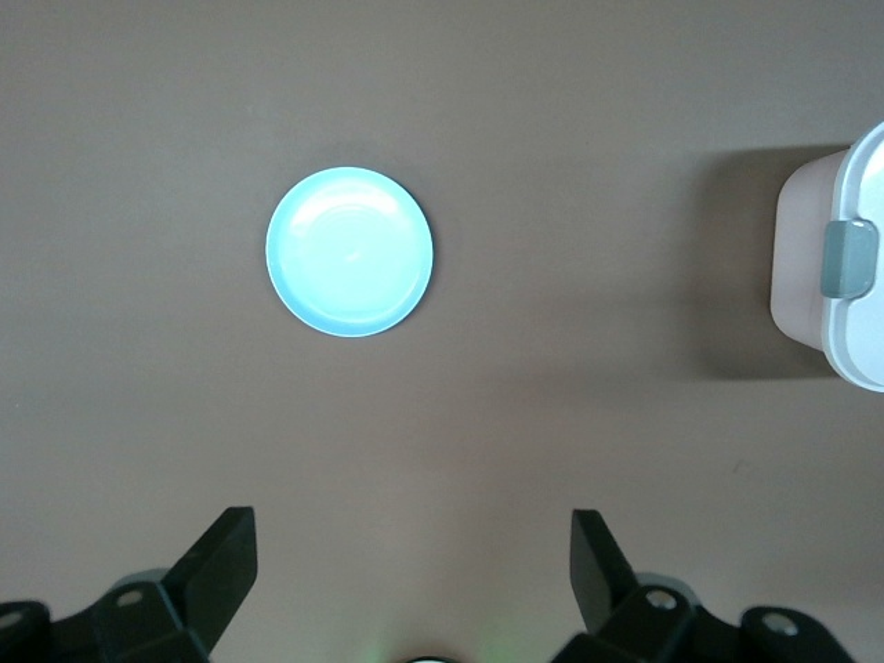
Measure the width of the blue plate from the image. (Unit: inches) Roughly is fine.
The width across the blue plate works out to 7 inches.
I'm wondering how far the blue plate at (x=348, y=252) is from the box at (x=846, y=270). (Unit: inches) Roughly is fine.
The box and the blue plate sit about 19 inches from each other.
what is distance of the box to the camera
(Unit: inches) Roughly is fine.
The depth at the box is 17 inches.
